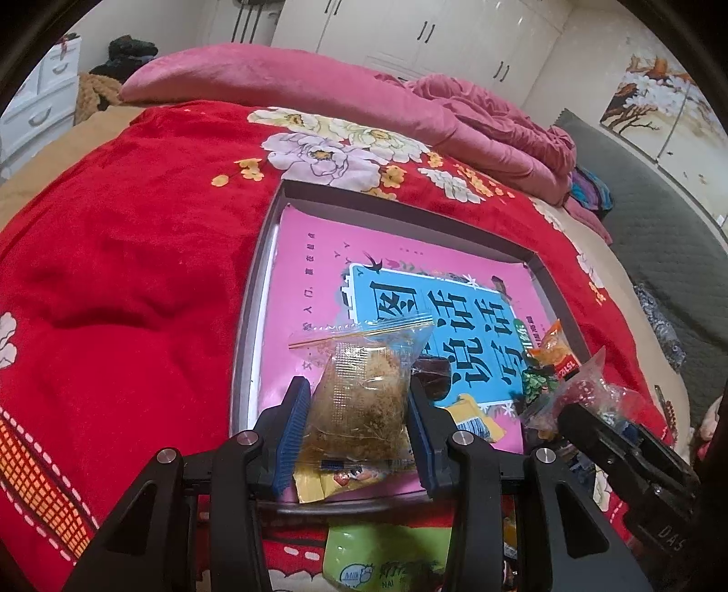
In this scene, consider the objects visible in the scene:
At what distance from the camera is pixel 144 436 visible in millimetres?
96

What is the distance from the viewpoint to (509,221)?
1.175 ft

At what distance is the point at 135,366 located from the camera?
11.9 centimetres

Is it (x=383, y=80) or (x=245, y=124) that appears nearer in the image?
(x=245, y=124)

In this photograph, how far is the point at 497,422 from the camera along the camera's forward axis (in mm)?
168

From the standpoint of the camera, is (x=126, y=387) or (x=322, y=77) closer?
(x=126, y=387)

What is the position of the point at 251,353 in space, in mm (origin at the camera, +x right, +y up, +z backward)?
(-57, -22, -141)

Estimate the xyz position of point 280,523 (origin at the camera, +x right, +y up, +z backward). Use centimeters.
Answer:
(-3.5, -9.6, -9.8)

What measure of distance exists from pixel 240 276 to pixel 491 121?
2.496 feet

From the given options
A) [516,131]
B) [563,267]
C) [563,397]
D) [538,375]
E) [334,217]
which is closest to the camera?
[563,397]

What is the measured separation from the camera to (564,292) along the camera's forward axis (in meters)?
0.309

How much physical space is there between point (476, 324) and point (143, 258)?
259mm

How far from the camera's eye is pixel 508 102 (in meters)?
0.668

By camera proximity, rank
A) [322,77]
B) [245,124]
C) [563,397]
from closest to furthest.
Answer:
[563,397] → [245,124] → [322,77]

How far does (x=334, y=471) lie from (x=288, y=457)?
36 mm

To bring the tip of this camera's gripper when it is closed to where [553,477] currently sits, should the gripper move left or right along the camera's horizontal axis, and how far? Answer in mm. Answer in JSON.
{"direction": "right", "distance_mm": 53}

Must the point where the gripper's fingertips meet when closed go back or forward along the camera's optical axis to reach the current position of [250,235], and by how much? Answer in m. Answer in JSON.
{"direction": "forward", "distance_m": 0.064}

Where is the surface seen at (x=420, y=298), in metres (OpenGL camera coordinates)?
(0.048, 0.011, -0.216)

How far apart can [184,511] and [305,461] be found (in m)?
0.062

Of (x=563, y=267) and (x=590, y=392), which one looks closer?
(x=590, y=392)

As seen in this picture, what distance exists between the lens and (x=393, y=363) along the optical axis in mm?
114

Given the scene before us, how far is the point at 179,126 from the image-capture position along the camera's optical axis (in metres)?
0.267

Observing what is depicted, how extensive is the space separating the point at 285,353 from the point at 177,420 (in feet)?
0.235

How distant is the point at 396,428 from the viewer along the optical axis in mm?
110

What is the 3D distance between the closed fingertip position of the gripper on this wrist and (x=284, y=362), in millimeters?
46

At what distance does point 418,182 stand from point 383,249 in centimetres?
14.5

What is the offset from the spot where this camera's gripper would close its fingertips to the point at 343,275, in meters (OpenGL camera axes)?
(-0.011, 0.062, -0.073)
